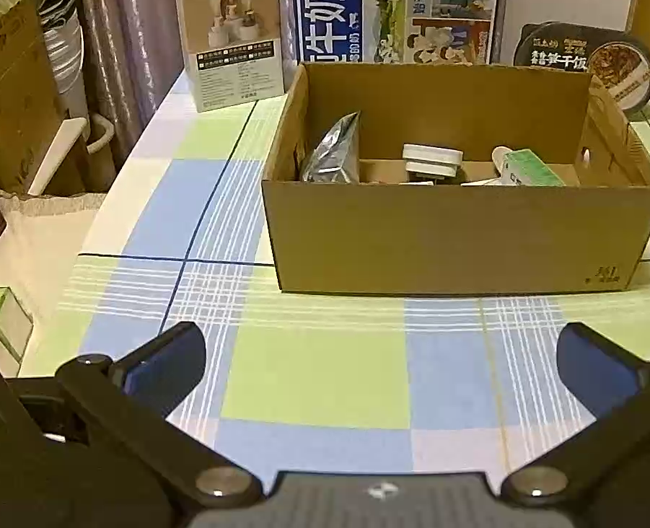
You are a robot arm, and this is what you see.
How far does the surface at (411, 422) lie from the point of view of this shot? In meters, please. 0.394m
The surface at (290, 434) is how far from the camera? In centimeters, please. 39.3cm
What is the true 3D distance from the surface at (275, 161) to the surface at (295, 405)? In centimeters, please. 19.2cm
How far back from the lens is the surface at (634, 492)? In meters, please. 0.055m
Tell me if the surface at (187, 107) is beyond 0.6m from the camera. Yes
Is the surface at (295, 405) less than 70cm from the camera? Yes
